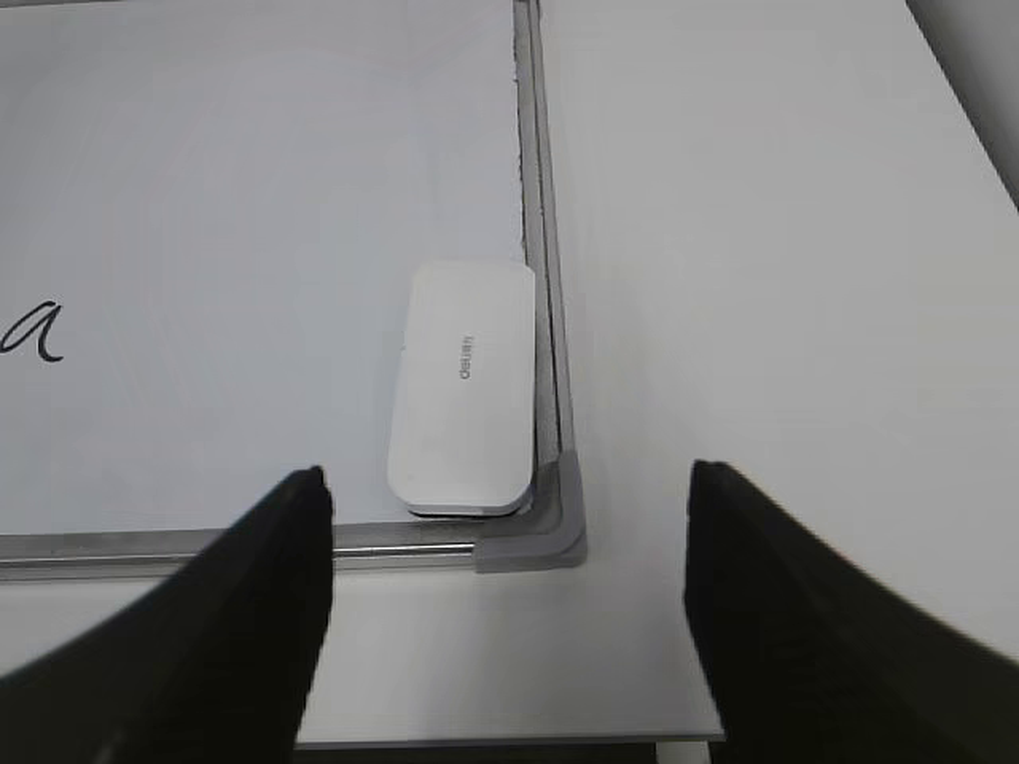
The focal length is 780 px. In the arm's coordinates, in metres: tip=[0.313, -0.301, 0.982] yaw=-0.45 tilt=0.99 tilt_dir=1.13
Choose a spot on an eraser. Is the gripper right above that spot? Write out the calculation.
Eraser: pixel (462, 389)
Spot straight below the gripper: (503, 717)
Error right in the image ≈ -0.017 m
Error up in the image ≈ 0.133 m
Image right, in the arm's axes = (cos(yaw), sin(yaw)) = (cos(-0.45), sin(-0.45)) = (0.900, -0.435)
Image up, in the arm's axes = (-sin(yaw), cos(yaw)) = (0.435, 0.900)
Move = error right × image right + error up × image up = -0.017 × (0.900, -0.435) + 0.133 × (0.435, 0.900) = (0.043, 0.127) m
Goal = tip + move = (0.313, -0.301) + (0.043, 0.127) = (0.356, -0.174) m
Length of the move = √(0.043² + 0.127²) = 0.134 m
Lined up (within 0.02 m)? 0.134 ≥ 0.02, so no
